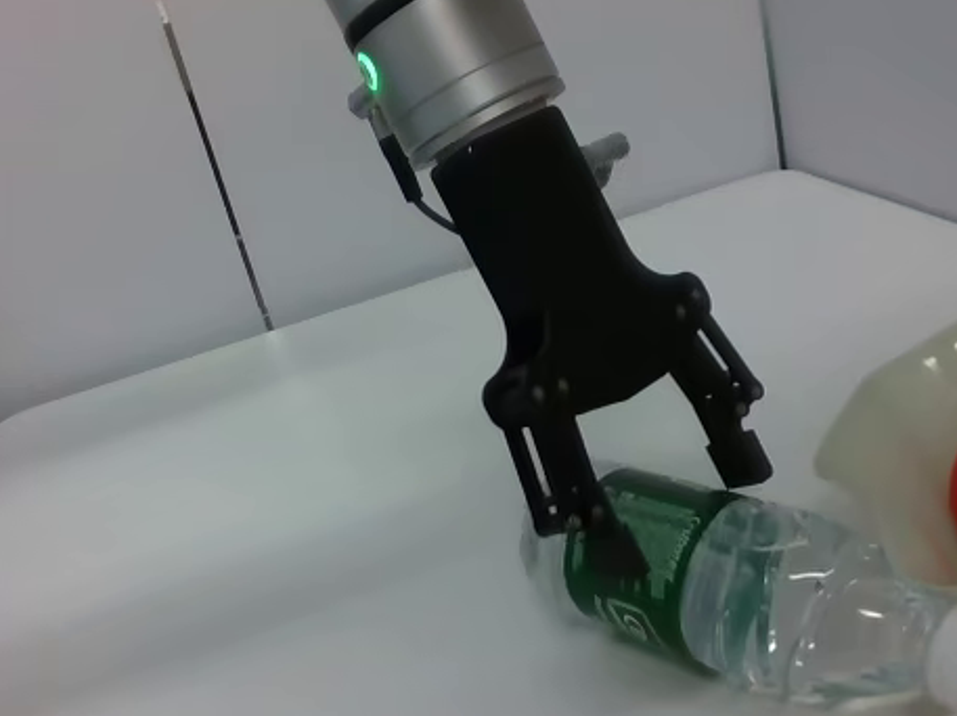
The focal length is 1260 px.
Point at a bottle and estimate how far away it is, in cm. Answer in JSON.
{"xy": [765, 595], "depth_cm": 40.1}
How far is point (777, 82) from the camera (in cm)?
91.6
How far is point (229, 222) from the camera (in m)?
0.858
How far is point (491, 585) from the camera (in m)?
0.528
